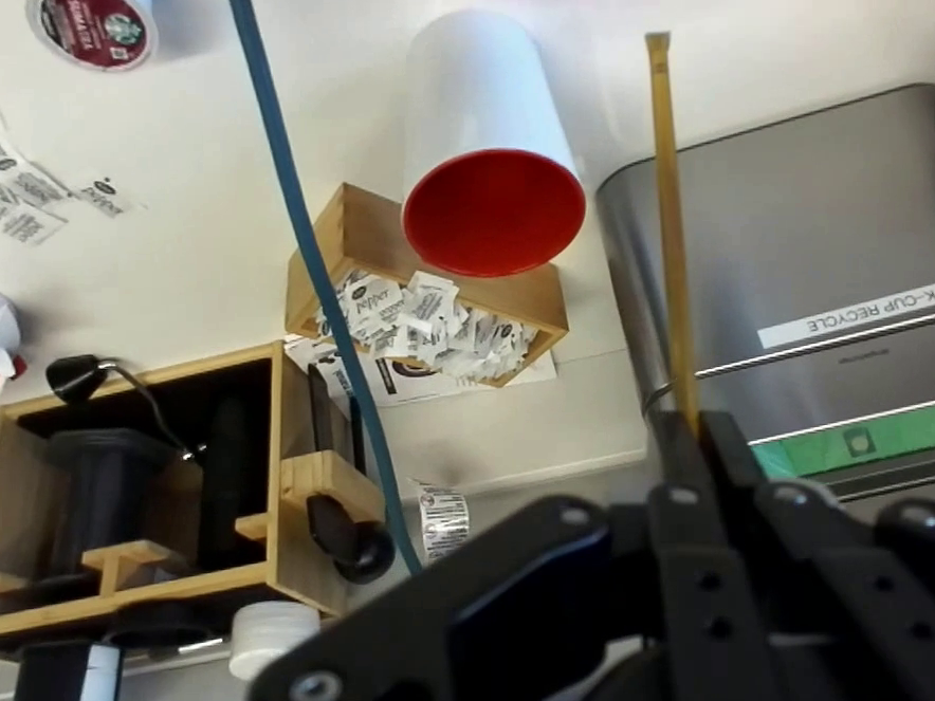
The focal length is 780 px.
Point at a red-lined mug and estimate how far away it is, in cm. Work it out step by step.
Position in the image: (479, 110)
Endpoints: (405, 140), (570, 147)
Size in the image = sqrt((570 - 405)^2 + (147 - 140)^2) = 165 px
Real size ≈ 8.0 cm
Depth = focal length * real size / size in the image = 780 * 8.0 / 165 = 37.8 cm
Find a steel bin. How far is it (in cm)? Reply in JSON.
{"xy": [795, 222], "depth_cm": 46.0}
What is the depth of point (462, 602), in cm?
9.8
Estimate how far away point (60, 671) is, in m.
0.57
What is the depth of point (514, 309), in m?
0.54
